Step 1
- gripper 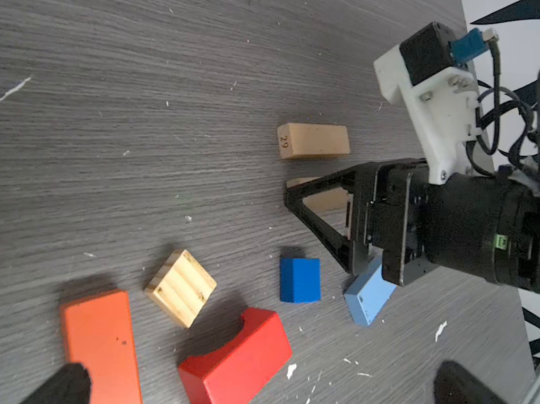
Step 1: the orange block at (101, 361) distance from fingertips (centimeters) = 11
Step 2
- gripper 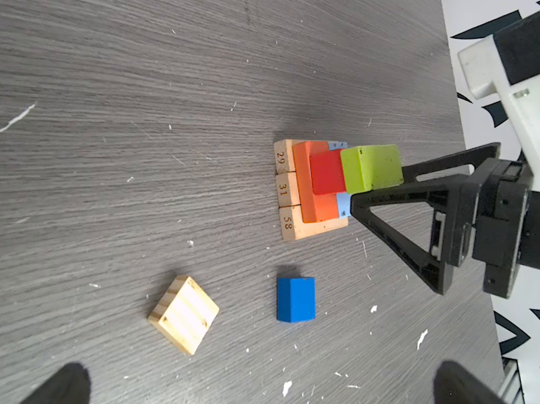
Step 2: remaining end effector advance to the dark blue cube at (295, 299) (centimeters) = 14
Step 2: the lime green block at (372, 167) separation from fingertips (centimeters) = 18
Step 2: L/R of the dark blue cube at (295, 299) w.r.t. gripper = right
